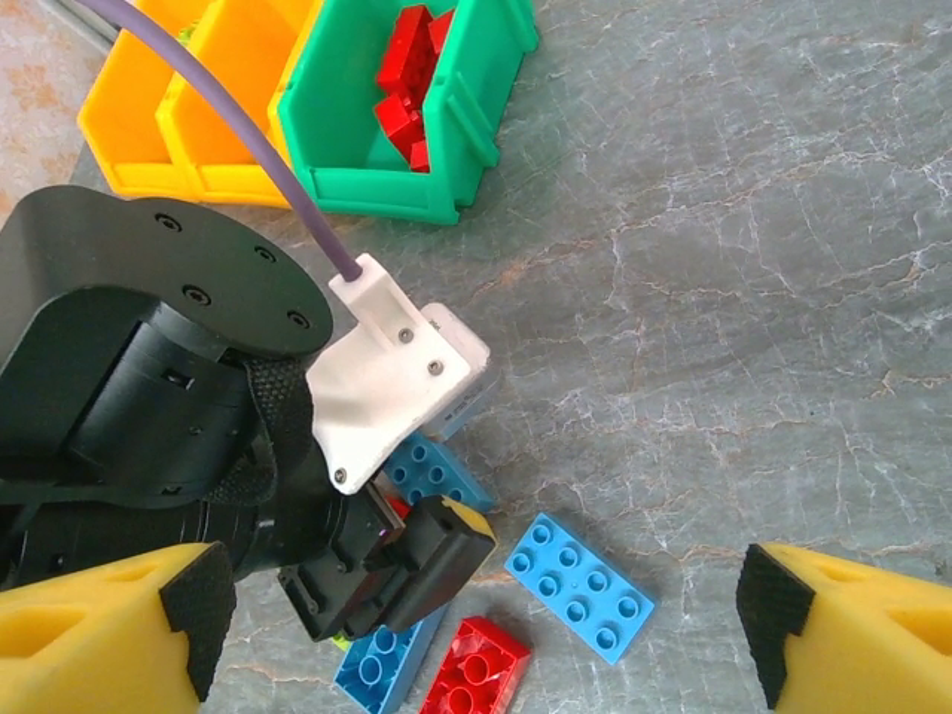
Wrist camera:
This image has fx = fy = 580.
**Question:** How far would my fingertips travel in a straight line to get to the light blue brick at 421,467? Tell me briefly.
**Answer:** The separation between the fingertips and the light blue brick at 421,467 measures 0.217 meters.

**Question:** How far would my fingertips travel in a straight line to get to the small red lego at 484,665? Tell me briefly.
**Answer:** The separation between the fingertips and the small red lego at 484,665 measures 0.208 meters.

**Question:** How far would my fingertips travel in a straight line to get to the green container at 467,82? Tell me briefly.
**Answer:** The separation between the fingertips and the green container at 467,82 measures 0.301 meters.

